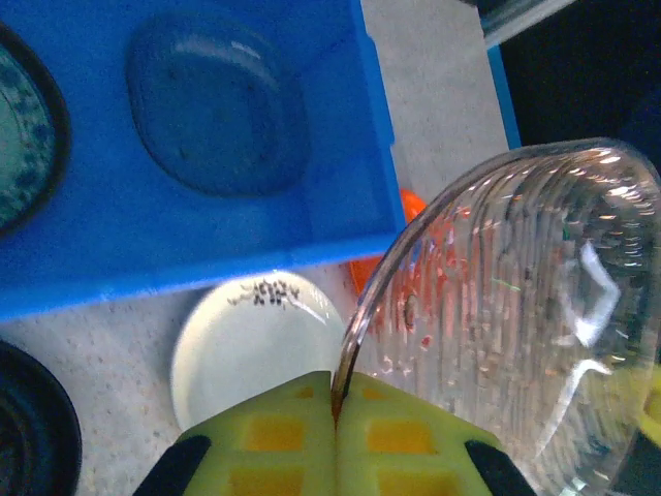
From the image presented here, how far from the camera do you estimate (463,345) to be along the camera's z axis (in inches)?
5.48

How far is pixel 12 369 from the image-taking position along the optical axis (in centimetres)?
20.8

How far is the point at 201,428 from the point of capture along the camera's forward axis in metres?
0.065

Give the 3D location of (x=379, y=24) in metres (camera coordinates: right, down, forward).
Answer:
(0.059, -0.266, 0.476)

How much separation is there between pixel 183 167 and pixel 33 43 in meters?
0.112

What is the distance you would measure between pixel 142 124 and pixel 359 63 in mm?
162

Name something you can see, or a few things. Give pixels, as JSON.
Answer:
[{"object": "ribbed clear plate", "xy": [506, 321]}]

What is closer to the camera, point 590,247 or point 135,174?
point 590,247

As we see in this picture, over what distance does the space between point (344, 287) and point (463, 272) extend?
252mm

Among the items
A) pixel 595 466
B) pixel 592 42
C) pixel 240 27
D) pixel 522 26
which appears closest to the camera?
pixel 595 466

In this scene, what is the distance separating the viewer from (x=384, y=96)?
0.305 meters

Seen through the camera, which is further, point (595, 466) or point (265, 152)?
point (265, 152)

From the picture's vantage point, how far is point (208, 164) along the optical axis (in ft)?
0.998

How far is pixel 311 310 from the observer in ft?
1.126

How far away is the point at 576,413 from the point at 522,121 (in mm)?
629

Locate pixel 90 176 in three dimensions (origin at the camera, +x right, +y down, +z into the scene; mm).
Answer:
(-153, -45, 254)

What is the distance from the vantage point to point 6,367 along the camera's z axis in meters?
0.207

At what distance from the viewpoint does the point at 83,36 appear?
263mm
